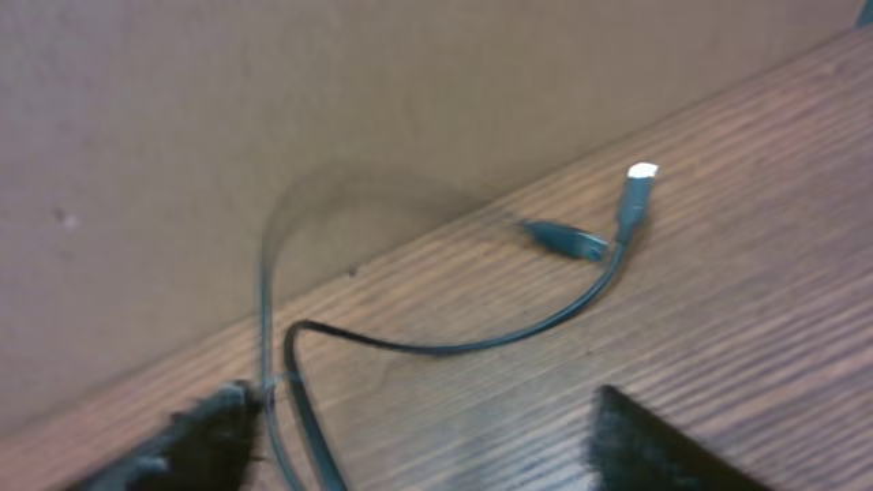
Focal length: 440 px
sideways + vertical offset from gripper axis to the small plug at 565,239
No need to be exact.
Right 73 millimetres and down 29 millimetres.
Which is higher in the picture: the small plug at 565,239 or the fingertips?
The small plug at 565,239.
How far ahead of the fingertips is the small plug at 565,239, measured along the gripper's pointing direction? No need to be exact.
Roughly 154 millimetres.
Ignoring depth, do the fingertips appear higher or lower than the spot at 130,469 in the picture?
Higher.
